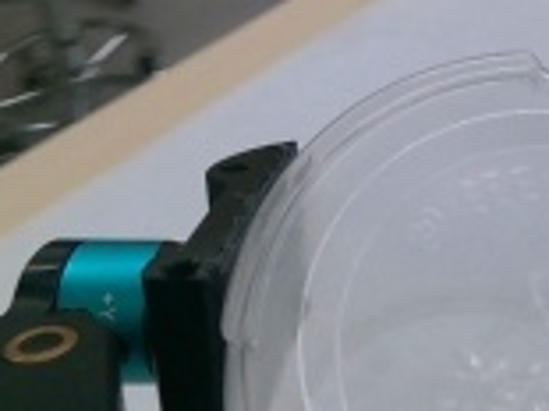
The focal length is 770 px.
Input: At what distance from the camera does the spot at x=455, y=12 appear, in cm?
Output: Approximately 56.5 cm
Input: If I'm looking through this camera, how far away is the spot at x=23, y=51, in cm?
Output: Approximately 160.1 cm
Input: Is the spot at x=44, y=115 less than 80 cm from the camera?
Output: Nope
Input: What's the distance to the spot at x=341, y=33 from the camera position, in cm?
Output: Approximately 55.7 cm
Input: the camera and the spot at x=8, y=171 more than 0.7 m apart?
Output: Nope
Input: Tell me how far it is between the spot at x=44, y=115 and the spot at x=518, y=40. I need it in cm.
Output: Approximately 118.0 cm
